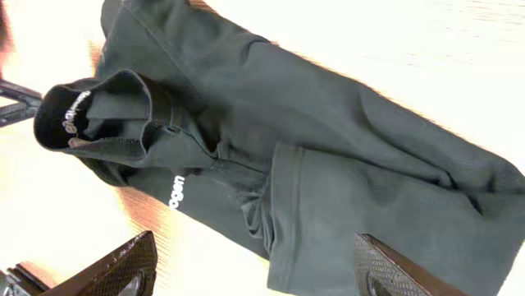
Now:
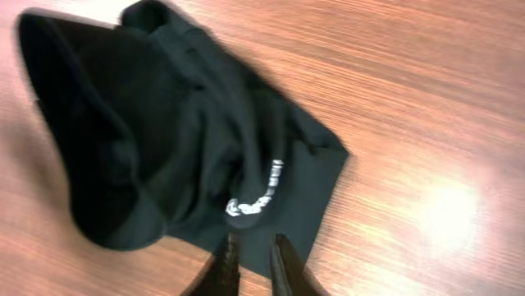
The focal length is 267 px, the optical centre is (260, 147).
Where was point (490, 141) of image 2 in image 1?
out of view
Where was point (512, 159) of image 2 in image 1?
out of view
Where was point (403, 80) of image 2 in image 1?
out of view
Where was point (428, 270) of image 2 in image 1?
out of view
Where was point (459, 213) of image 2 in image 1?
out of view
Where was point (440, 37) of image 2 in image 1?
out of view
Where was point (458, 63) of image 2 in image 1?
out of view
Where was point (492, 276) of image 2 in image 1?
out of view
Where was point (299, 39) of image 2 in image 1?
out of view
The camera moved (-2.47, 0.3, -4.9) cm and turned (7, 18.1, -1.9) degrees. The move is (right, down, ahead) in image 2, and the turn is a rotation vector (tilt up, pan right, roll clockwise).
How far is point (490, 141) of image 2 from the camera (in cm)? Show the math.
Match in image 1: out of view, so can't triangulate
Depth ≈ 24.1 cm
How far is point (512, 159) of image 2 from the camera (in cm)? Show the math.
Match in image 1: out of view, so can't triangulate
Depth ≈ 23.9 cm
